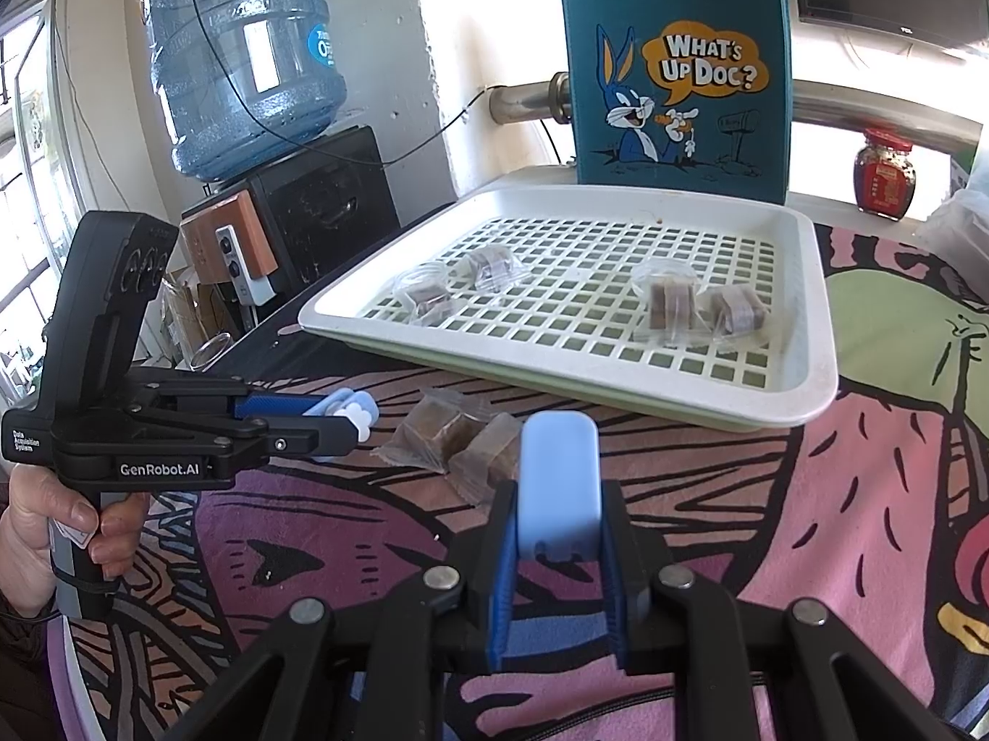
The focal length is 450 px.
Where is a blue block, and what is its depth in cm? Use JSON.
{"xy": [557, 510], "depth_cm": 10.4}
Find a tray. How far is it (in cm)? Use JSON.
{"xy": [541, 223], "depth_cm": 39.2}
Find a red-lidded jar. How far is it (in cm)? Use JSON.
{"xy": [883, 171], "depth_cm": 36.4}
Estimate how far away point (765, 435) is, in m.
0.185
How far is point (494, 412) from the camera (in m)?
0.203
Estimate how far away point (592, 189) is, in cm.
37.6
